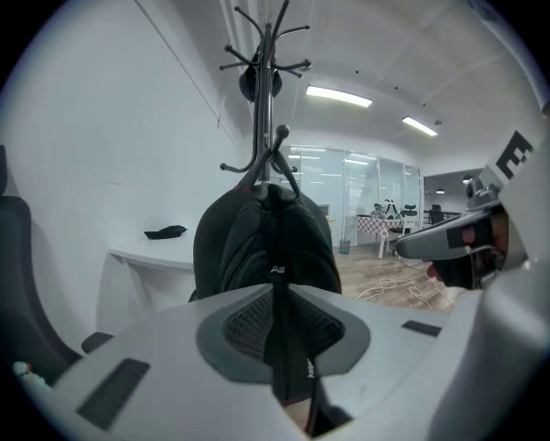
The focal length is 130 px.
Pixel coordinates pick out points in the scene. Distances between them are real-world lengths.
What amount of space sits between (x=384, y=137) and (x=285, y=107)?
2858mm

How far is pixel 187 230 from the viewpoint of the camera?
90.7 cm

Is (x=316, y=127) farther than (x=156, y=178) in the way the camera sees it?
Yes

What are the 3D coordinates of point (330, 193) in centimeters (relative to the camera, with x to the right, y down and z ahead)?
(130.8, -63.7, 295.9)

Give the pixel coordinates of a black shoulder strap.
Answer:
(282, 349)

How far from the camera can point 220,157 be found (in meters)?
1.730

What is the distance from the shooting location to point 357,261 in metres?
2.106

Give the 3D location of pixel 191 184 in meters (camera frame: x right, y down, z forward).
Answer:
(-0.792, -0.346, 1.117)

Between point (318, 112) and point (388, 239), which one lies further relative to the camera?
point (318, 112)

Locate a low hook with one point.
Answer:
(279,142)

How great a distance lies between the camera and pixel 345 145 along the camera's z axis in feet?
9.211

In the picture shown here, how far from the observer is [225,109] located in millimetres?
1650

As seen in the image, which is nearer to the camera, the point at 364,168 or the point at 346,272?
the point at 346,272

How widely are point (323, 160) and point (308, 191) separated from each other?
2.845 ft

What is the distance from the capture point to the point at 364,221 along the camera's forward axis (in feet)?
8.608

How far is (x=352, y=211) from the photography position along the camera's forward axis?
9.779 feet

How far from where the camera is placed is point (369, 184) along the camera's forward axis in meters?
2.917

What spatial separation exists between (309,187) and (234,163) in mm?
1707

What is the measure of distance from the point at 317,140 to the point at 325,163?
0.590 m
